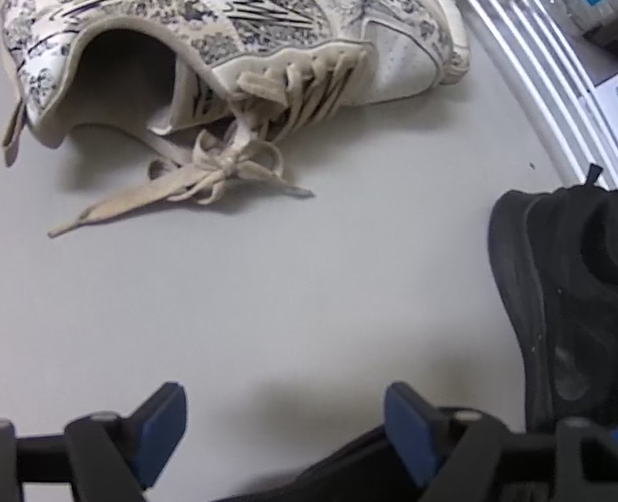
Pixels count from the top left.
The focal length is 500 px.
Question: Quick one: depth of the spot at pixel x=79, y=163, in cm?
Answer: 23.1 centimetres.

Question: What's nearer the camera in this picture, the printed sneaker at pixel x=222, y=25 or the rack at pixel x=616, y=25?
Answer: The printed sneaker.

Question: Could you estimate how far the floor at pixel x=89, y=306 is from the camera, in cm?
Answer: 21.5 centimetres.

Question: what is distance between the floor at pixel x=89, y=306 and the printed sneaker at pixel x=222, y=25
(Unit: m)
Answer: 0.141 metres.

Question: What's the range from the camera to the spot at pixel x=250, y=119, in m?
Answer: 0.241 metres.

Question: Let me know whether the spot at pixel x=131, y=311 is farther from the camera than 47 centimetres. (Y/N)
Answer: N.

